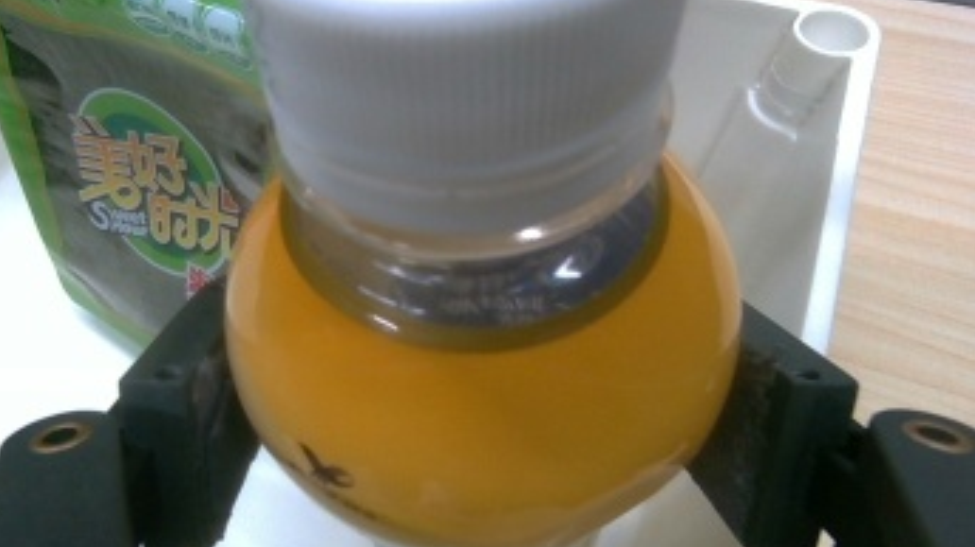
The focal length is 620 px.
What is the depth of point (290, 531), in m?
0.178
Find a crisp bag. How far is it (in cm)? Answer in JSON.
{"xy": [97, 9], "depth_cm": 11.8}
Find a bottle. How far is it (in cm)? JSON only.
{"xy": [486, 304], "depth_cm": 6.1}
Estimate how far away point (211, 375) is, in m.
0.074
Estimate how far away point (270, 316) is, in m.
0.068
